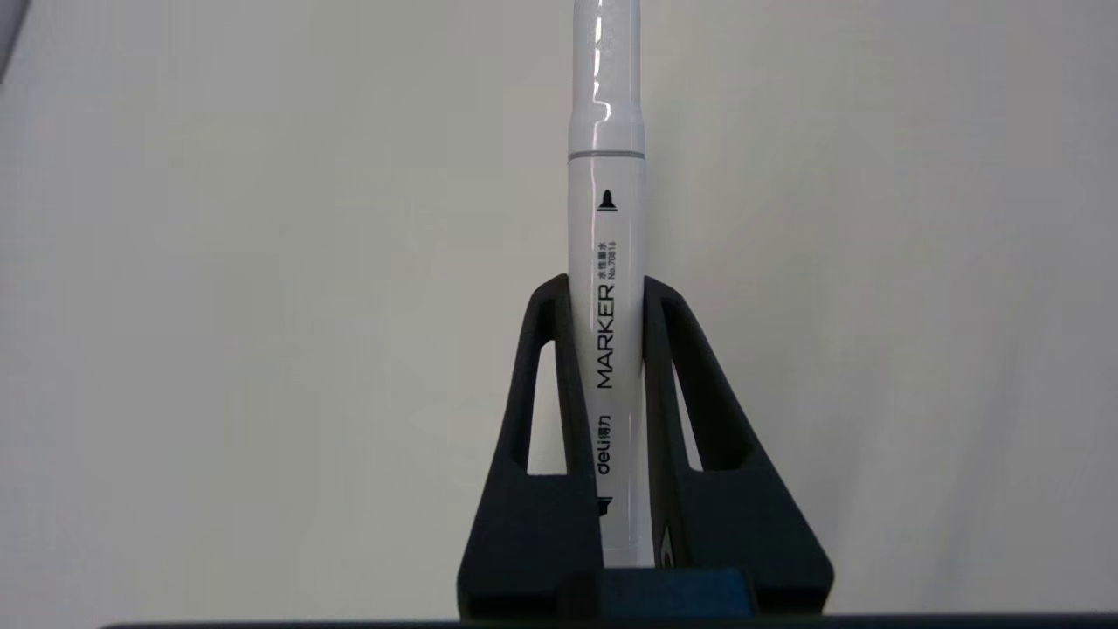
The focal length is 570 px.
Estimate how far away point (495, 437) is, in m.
0.22
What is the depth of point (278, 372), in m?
0.23
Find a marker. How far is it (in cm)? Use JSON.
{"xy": [607, 123], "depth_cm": 11.4}
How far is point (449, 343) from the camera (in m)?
0.23
